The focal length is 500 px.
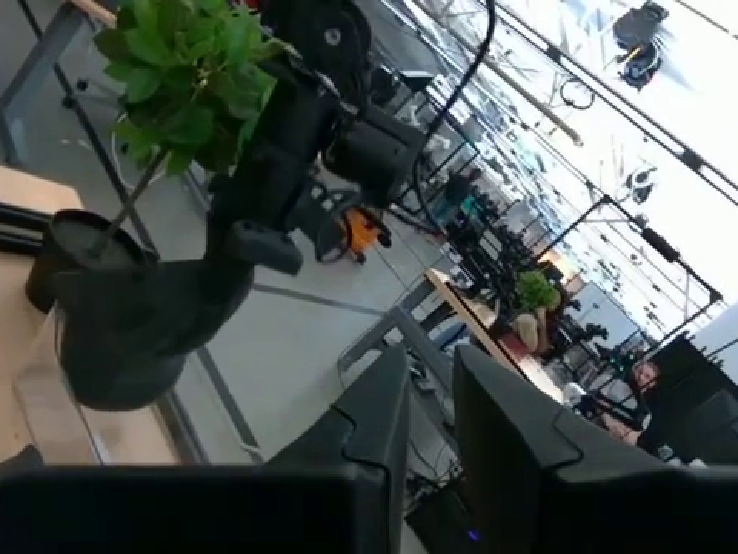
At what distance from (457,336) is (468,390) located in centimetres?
273.1

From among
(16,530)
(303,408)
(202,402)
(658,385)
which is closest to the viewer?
(16,530)

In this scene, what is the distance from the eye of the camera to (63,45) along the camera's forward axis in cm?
233.5

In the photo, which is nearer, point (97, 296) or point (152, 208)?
point (97, 296)

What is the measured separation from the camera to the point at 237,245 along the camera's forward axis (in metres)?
0.374

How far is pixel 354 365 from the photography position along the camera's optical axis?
9.885ft

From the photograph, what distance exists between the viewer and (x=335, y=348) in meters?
3.213

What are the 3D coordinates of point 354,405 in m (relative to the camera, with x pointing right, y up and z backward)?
(-0.002, -0.019, -0.074)

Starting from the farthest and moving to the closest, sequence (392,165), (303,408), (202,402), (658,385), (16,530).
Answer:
(658,385) → (303,408) → (202,402) → (392,165) → (16,530)

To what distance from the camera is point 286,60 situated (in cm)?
39.7

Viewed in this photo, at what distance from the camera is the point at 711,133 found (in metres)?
3.552

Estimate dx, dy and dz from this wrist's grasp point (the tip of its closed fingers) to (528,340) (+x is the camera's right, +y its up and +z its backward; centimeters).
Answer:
(84.7, -32.6, -252.6)

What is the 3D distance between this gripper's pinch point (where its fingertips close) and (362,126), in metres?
0.333

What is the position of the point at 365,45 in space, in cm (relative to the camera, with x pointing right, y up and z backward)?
(-0.3, 18.0, -38.4)

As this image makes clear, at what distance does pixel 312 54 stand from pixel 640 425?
9.806ft

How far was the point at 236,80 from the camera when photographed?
18.18 inches

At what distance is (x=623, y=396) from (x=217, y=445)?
2356 millimetres

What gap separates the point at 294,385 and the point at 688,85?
3485 mm

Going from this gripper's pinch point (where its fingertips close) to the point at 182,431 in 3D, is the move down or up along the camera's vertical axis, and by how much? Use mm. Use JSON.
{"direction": "down", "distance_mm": 173}

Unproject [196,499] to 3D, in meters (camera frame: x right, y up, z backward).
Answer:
(-0.012, -0.015, -0.034)

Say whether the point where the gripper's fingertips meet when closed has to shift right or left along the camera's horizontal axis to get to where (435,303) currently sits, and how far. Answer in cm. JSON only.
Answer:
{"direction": "right", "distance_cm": 37.5}

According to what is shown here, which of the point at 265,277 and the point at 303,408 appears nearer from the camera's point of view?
the point at 303,408

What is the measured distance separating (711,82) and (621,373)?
214.8cm

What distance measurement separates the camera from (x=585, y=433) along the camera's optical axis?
0.064 metres

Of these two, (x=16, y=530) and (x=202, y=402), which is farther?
(x=202, y=402)

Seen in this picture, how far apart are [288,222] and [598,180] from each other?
155.78 inches

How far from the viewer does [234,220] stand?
16.39 inches
